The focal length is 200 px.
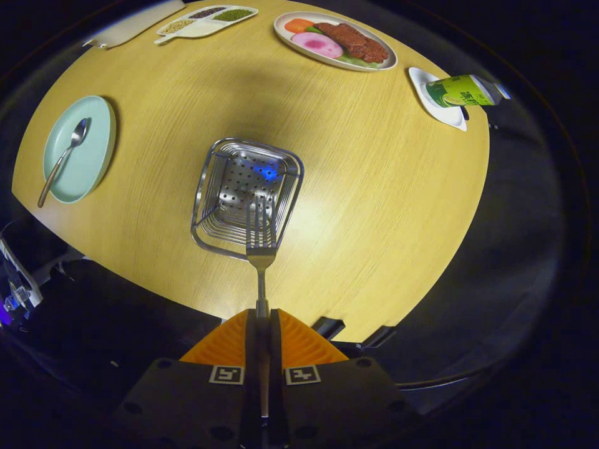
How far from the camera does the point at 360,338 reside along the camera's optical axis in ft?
1.23

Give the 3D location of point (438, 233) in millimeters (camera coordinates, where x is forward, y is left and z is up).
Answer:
(303, -252, -15)

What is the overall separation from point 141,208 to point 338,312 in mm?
368

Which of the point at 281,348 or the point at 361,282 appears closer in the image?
the point at 281,348

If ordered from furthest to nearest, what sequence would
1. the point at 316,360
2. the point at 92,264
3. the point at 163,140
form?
the point at 92,264 → the point at 163,140 → the point at 316,360

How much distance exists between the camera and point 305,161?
0.24 meters

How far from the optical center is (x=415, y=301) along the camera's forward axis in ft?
1.18

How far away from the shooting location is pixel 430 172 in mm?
264

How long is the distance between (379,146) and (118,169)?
1.210ft

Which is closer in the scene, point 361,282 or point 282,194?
point 282,194

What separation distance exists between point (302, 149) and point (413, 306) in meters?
0.42

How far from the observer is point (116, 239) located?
227 millimetres

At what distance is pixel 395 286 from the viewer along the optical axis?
327mm

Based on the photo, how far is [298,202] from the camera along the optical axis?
250mm

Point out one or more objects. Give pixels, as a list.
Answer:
- fork [261,250]
- plate [96,146]
- wire cutlery holder [247,194]

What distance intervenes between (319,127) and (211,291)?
0.31 meters

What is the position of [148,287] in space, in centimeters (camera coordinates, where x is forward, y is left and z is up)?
(26.0, 25.1, -12.2)

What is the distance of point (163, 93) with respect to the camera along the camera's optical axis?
0.586 ft
